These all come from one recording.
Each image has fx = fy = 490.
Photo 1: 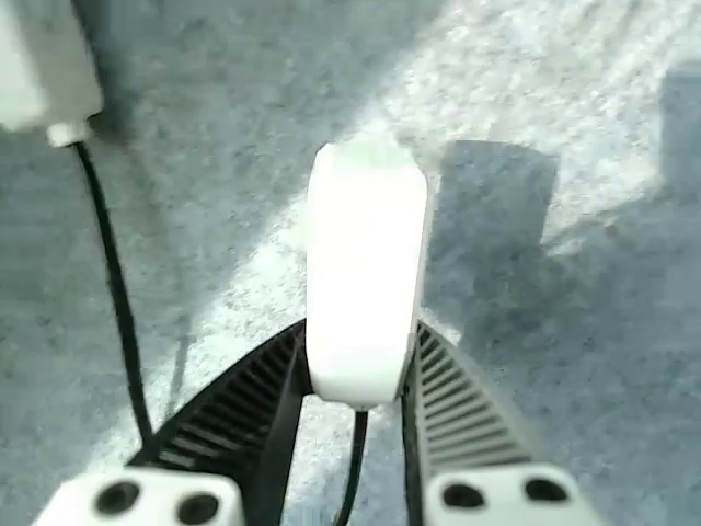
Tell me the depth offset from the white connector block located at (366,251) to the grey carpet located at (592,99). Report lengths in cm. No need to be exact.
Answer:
about 4 cm
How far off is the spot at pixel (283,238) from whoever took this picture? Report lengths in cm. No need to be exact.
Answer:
about 17 cm
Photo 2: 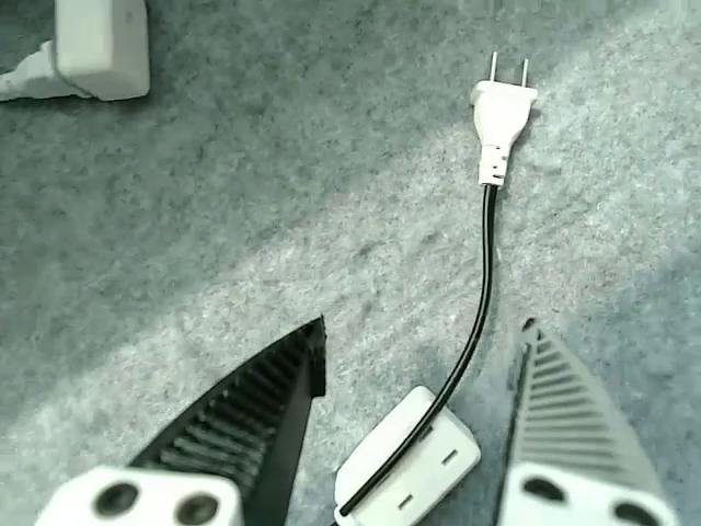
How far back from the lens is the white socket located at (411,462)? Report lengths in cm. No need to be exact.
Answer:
about 17 cm
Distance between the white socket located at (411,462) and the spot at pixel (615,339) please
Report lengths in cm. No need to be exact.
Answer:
about 9 cm
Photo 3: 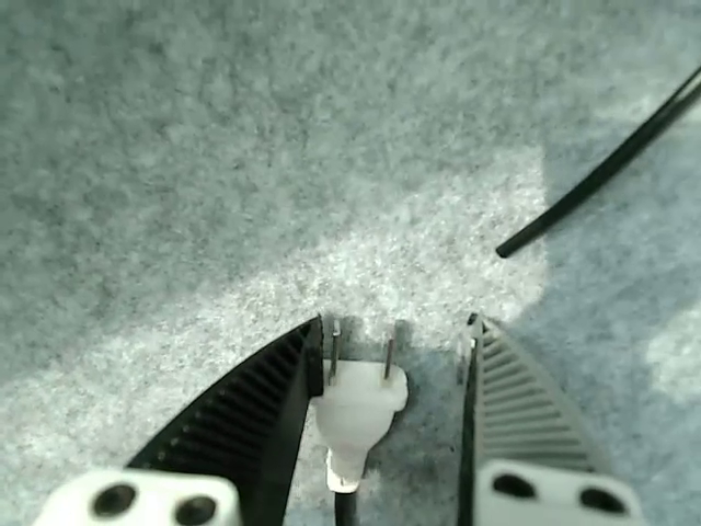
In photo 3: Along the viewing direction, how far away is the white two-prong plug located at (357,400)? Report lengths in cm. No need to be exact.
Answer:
about 13 cm
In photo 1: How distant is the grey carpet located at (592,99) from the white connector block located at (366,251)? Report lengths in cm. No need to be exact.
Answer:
about 9 cm
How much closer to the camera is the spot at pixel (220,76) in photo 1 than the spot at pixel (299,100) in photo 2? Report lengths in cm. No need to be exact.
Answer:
4 cm
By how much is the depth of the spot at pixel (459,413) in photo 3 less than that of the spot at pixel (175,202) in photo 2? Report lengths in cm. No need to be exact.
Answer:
7 cm
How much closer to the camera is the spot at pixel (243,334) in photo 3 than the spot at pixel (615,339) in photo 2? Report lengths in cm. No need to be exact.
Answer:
7 cm
